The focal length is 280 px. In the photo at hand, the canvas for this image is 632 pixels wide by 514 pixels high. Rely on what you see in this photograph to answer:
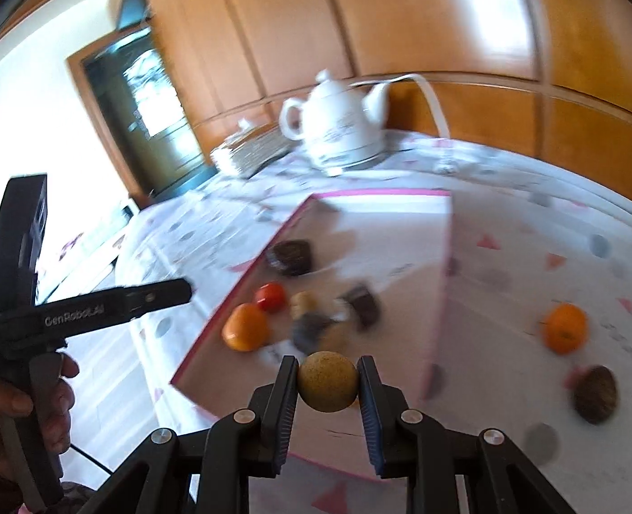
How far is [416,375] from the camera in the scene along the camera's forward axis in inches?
6.70

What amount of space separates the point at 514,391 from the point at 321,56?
0.69 meters

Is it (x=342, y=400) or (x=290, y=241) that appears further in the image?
(x=290, y=241)

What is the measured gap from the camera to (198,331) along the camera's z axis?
0.899 feet

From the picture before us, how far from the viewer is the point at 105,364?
105.2 cm

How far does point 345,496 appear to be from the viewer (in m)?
0.12

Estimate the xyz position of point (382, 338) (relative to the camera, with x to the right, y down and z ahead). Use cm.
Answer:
(5.2, 6.3, 20.3)

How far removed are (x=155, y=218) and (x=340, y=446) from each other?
0.73 metres

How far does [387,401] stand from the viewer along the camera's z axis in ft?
0.26

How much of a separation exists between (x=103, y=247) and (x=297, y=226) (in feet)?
8.10

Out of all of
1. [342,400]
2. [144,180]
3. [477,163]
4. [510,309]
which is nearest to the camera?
[342,400]

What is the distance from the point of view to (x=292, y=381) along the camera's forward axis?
0.10 metres

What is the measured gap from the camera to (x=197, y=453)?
0.06 m

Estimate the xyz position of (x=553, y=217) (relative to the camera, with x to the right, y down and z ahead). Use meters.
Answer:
(0.279, -0.058, 0.237)

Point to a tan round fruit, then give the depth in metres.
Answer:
[328,382], 0.094 metres

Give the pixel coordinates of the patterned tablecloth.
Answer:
(535, 263)

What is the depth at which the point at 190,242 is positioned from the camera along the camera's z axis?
466mm

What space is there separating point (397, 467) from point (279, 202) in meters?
0.44

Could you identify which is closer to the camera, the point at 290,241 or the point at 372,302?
the point at 372,302
